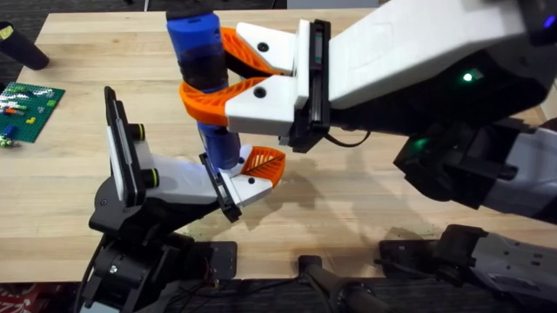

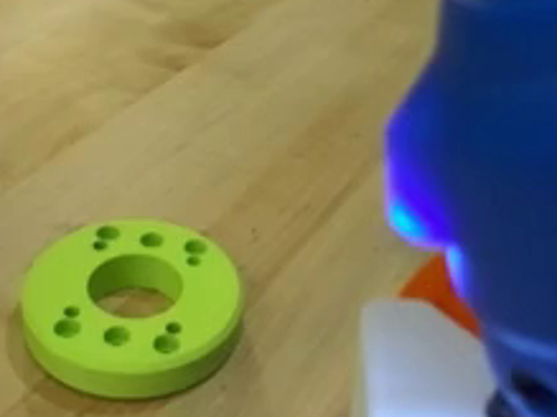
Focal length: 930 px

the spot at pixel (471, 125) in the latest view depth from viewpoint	0.073 m
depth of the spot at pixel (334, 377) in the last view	0.373 m
